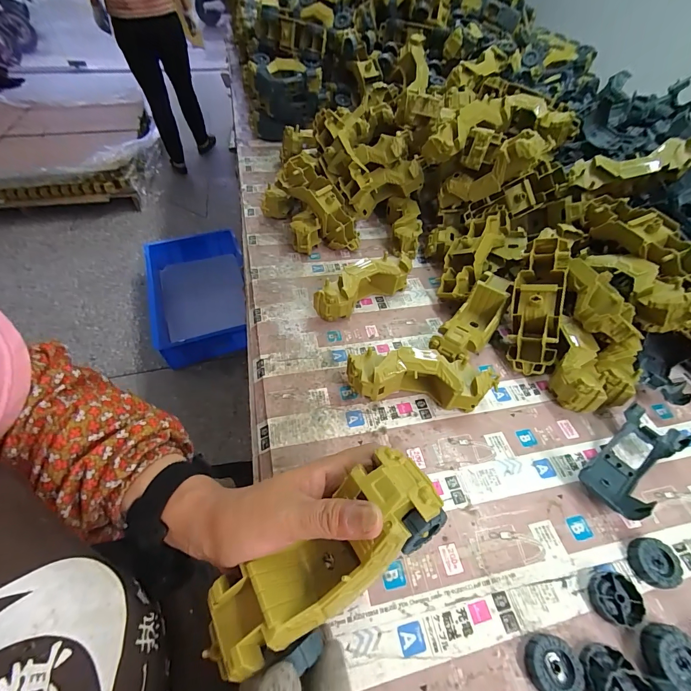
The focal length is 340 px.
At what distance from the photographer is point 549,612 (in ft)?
0.955

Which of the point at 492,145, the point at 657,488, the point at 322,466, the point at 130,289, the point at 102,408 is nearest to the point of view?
the point at 322,466

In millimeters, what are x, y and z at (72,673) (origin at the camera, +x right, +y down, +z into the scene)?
(-154, 185, 191)

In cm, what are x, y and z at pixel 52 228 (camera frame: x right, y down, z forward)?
(-165.3, -65.8, 191.1)

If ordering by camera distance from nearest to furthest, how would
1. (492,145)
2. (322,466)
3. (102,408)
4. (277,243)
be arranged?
(322,466) → (102,408) → (492,145) → (277,243)

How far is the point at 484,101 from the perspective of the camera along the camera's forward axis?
1.856ft

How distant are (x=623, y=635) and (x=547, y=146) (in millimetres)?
570

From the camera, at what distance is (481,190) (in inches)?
21.66

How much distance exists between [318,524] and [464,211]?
56.7cm

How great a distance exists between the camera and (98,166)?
1.886 metres

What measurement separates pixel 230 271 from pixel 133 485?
1560mm

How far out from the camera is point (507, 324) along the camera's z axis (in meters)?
0.512

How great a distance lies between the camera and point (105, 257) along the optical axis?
1746 mm

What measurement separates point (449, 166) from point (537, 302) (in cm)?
31.3

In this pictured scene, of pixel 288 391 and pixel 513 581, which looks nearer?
pixel 513 581

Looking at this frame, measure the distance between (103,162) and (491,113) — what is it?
2180 mm

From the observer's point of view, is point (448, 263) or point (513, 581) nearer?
point (513, 581)

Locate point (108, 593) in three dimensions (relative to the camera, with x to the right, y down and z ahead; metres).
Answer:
(-0.155, 0.162, 0.221)

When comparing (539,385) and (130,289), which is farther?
(130,289)

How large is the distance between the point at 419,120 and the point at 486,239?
10.55 inches

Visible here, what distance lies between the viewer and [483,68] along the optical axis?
0.701m

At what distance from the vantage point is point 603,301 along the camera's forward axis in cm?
41.5

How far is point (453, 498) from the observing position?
346 mm
